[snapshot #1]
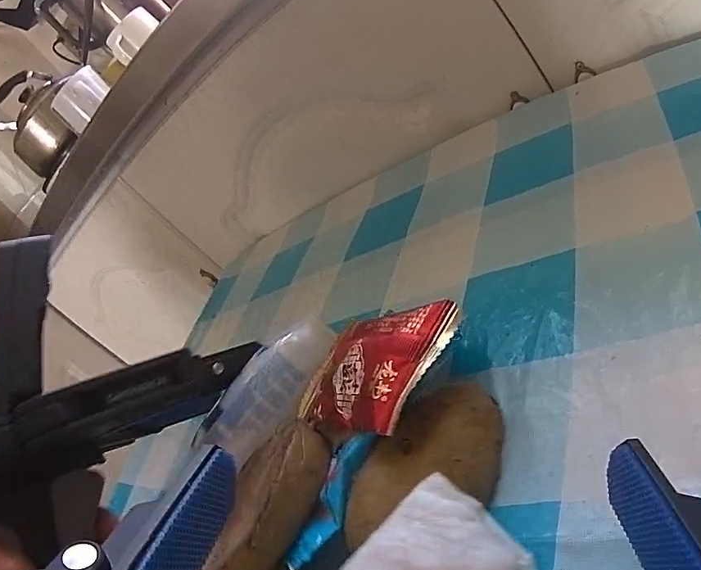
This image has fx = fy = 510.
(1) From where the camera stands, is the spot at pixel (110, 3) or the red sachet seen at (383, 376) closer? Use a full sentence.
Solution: The spot at pixel (110, 3) and the red sachet seen at (383, 376) differ in depth, and the closer of them is the red sachet seen at (383, 376).
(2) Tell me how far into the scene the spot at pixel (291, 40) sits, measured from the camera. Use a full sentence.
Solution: Relative to the camera, the spot at pixel (291, 40) sits at a depth of 34.6 centimetres.
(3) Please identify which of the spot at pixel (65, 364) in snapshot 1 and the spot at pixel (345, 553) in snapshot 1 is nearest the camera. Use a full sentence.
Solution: Measured from the camera, the closer of the spot at pixel (65, 364) in snapshot 1 and the spot at pixel (345, 553) in snapshot 1 is the spot at pixel (345, 553) in snapshot 1.
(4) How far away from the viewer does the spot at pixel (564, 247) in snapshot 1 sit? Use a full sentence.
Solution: The distance from the camera to the spot at pixel (564, 247) in snapshot 1 is 20.6 centimetres.
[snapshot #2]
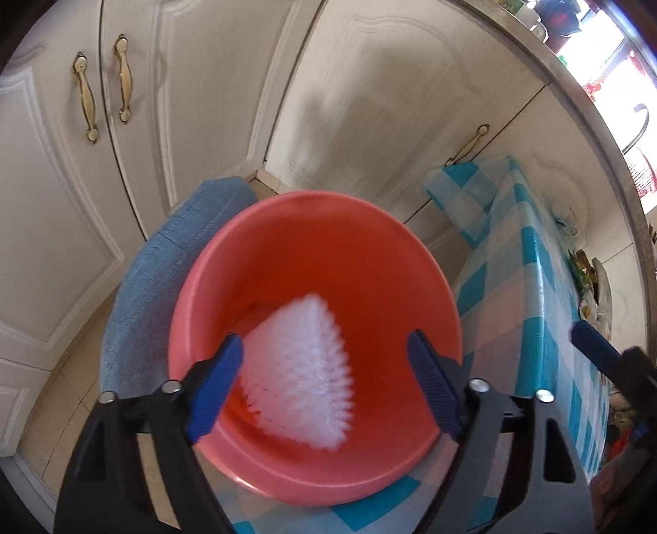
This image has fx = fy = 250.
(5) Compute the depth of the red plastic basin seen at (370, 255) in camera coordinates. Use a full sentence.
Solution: In this image, the depth of the red plastic basin seen at (370, 255) is roughly 23.3 centimetres.
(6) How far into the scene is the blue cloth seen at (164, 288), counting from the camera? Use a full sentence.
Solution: The distance from the camera to the blue cloth seen at (164, 288) is 15.1 centimetres.
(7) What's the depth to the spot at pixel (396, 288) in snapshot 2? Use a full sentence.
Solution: Relative to the camera, the spot at pixel (396, 288) in snapshot 2 sits at a depth of 23.7 centimetres.
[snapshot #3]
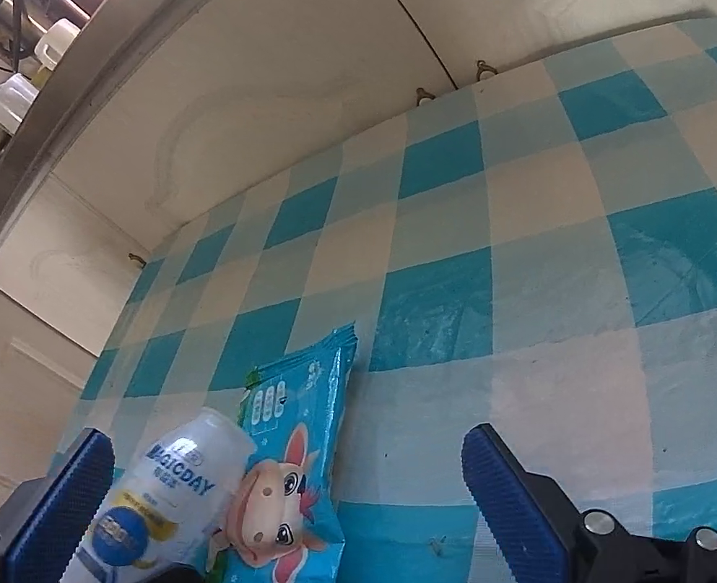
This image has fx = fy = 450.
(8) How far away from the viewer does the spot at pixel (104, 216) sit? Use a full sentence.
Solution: The distance from the camera to the spot at pixel (104, 216) is 45.9 centimetres.
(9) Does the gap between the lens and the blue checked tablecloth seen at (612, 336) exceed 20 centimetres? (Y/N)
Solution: N
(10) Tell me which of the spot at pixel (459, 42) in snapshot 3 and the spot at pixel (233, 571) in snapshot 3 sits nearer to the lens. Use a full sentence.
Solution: Looking at the spot at pixel (459, 42) in snapshot 3 and the spot at pixel (233, 571) in snapshot 3, what sits nearer the lens is the spot at pixel (233, 571) in snapshot 3.
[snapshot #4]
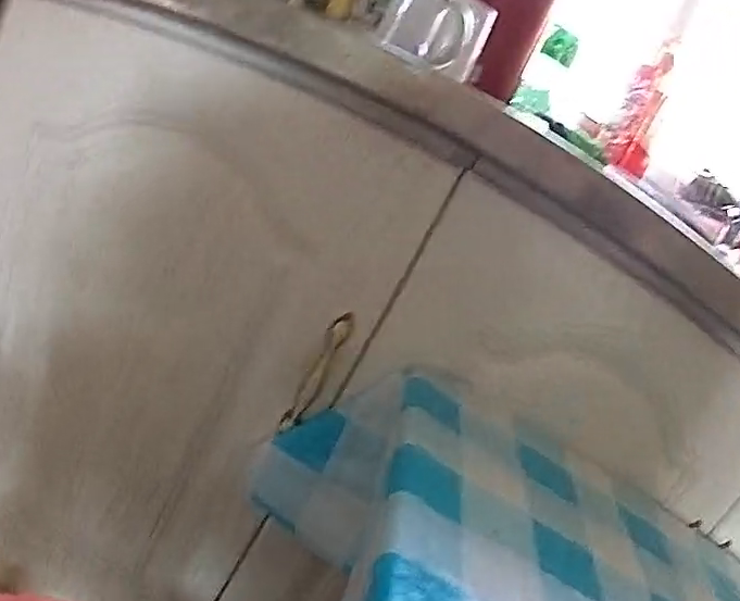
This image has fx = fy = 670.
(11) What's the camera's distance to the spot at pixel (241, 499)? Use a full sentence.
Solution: The spot at pixel (241, 499) has a depth from the camera of 61.5 centimetres.
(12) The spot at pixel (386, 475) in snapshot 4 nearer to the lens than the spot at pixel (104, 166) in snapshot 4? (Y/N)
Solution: Y
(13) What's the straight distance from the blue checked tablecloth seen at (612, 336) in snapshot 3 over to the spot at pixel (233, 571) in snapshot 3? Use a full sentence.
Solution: The distance separating the blue checked tablecloth seen at (612, 336) in snapshot 3 and the spot at pixel (233, 571) in snapshot 3 is roughly 16.2 centimetres.
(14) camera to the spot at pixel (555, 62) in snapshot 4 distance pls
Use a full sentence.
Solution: Relative to the camera, the spot at pixel (555, 62) in snapshot 4 sits at a depth of 99.2 centimetres.
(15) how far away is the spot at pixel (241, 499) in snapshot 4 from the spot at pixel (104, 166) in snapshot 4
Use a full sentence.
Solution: As the crow flies, the spot at pixel (104, 166) in snapshot 4 to the spot at pixel (241, 499) in snapshot 4 is 33.8 centimetres.
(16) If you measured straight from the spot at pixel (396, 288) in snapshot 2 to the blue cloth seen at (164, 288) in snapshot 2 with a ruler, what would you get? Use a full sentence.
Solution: The direct distance between the spot at pixel (396, 288) in snapshot 2 and the blue cloth seen at (164, 288) in snapshot 2 works out to 20.1 centimetres.
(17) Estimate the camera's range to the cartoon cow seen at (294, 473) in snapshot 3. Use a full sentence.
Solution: The estimated depth of the cartoon cow seen at (294, 473) in snapshot 3 from the camera is 15.3 centimetres.
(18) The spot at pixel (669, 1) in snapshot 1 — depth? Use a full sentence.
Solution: The range from the camera to the spot at pixel (669, 1) in snapshot 1 is 23.9 centimetres.
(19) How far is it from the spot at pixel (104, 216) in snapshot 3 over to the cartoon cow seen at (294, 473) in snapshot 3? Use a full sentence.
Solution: Going straight from the spot at pixel (104, 216) in snapshot 3 to the cartoon cow seen at (294, 473) in snapshot 3 covers 44.1 centimetres.
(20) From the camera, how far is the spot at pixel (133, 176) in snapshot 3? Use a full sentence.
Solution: Judging by eye, the spot at pixel (133, 176) in snapshot 3 is 40.9 centimetres from the camera.
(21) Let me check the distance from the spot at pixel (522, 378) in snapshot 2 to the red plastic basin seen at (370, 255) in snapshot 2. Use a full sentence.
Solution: The spot at pixel (522, 378) in snapshot 2 and the red plastic basin seen at (370, 255) in snapshot 2 are 16.8 centimetres apart.
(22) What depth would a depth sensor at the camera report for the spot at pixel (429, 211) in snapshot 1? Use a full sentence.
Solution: The spot at pixel (429, 211) in snapshot 1 sits 31.1 centimetres from the camera.
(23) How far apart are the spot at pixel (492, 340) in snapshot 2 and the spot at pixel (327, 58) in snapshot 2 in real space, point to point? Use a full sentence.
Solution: distance from the spot at pixel (492, 340) in snapshot 2 to the spot at pixel (327, 58) in snapshot 2 is roughly 54.6 centimetres
